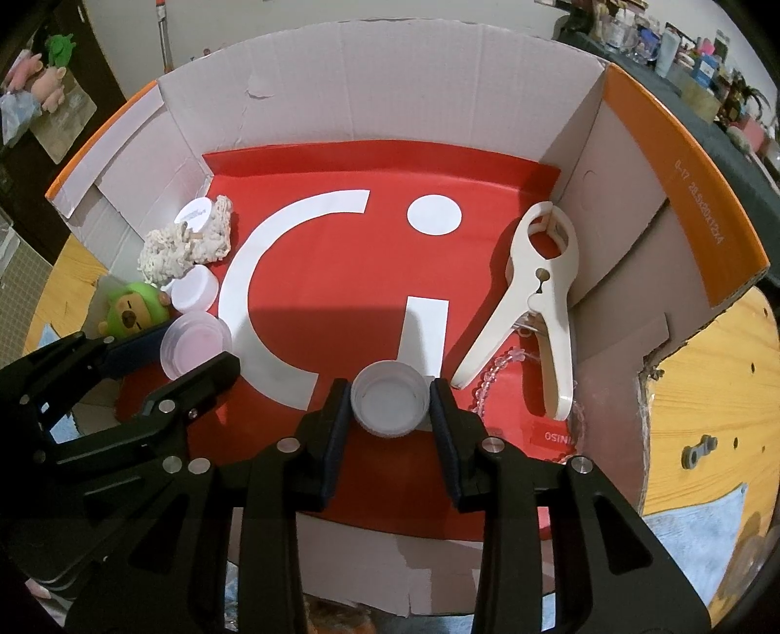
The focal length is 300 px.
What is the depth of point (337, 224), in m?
0.164
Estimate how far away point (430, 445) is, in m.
0.122
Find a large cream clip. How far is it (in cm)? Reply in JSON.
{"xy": [541, 303], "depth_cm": 11.9}
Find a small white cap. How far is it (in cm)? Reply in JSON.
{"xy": [390, 403], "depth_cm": 11.0}
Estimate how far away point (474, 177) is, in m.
0.164
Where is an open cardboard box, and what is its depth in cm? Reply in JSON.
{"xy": [390, 88], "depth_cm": 12.5}
